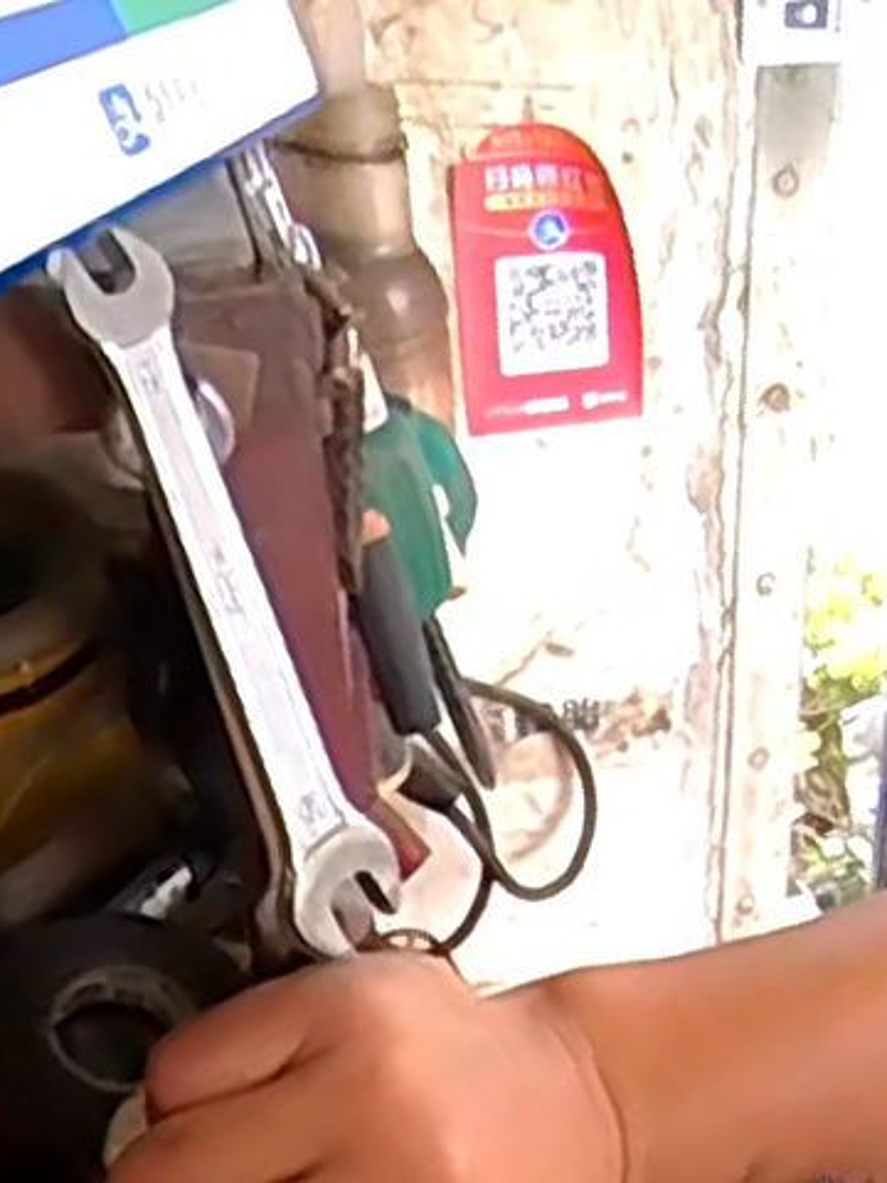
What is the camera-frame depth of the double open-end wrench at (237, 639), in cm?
24.9
